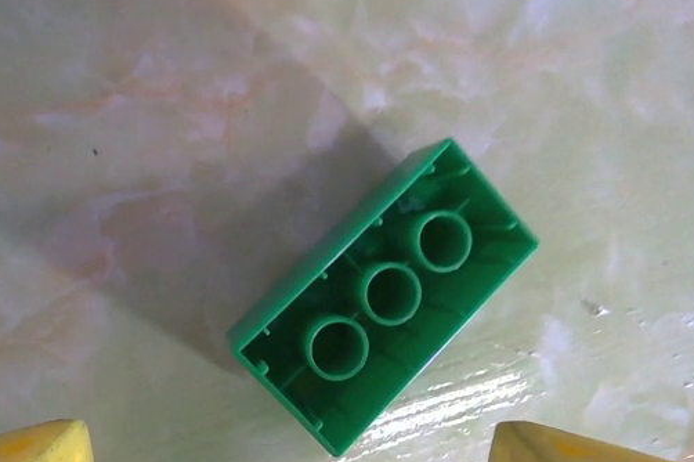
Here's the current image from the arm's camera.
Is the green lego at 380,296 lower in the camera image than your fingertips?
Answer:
no
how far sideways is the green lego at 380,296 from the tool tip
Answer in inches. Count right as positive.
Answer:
+0.8
